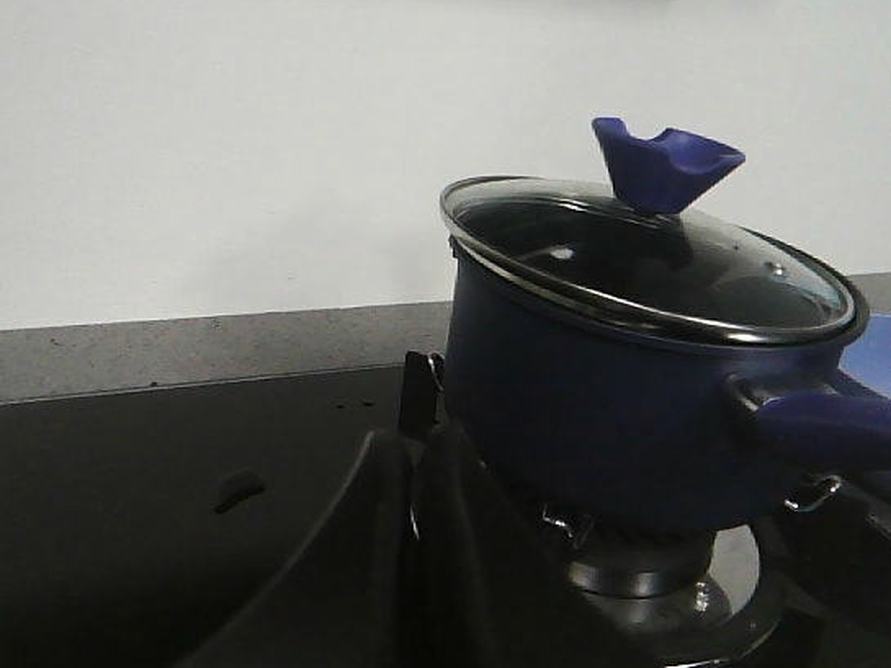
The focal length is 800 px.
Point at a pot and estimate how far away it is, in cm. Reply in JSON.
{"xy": [641, 373], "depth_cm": 27.0}
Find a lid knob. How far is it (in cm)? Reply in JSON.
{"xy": [659, 173], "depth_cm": 30.7}
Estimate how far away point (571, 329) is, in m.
0.275
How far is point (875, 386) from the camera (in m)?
0.489
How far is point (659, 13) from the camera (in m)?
0.603
